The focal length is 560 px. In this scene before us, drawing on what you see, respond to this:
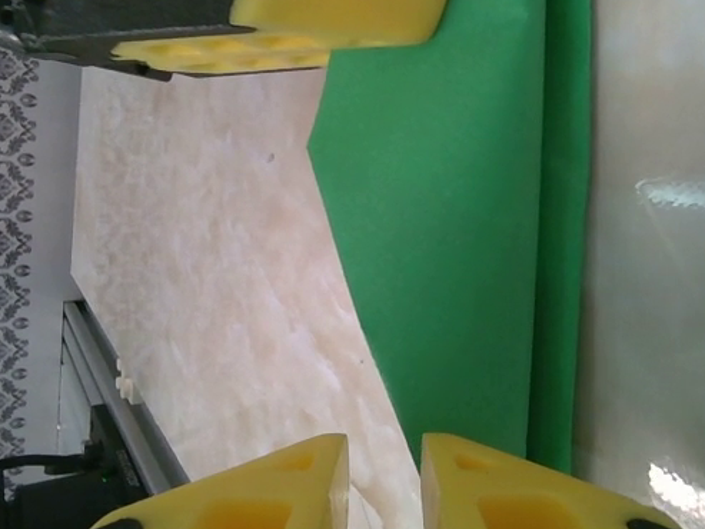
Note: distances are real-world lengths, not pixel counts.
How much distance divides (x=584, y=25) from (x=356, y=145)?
0.05 meters

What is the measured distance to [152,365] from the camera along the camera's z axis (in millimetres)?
352

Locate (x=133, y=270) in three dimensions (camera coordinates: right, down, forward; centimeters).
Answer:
(-14.8, 0.4, 38.9)

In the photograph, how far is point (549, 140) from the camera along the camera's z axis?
11.1 centimetres

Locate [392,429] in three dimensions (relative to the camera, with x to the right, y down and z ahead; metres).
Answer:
(0.012, 0.047, 0.160)

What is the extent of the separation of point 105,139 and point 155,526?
454 millimetres

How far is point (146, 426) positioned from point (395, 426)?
0.27 m

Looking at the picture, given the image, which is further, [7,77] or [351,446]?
[7,77]

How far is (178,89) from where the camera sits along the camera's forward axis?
315mm

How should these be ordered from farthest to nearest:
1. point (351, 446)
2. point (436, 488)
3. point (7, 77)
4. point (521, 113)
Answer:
point (7, 77)
point (351, 446)
point (521, 113)
point (436, 488)

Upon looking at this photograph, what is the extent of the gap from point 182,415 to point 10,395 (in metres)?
0.43

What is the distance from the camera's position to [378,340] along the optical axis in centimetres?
10.4

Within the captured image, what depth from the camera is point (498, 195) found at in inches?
3.84

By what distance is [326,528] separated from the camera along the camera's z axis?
68 millimetres

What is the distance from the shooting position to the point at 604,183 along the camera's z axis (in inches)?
4.18

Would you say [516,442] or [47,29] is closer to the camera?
[47,29]

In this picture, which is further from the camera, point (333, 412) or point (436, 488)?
point (333, 412)

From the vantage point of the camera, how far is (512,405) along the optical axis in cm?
10.4

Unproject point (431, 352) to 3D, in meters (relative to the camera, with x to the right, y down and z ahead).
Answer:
(0.014, 0.016, 0.102)

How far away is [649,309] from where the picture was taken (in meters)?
0.10

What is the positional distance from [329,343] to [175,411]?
16.6 cm

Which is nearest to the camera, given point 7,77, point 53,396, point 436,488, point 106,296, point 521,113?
point 436,488

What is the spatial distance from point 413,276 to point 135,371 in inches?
13.11
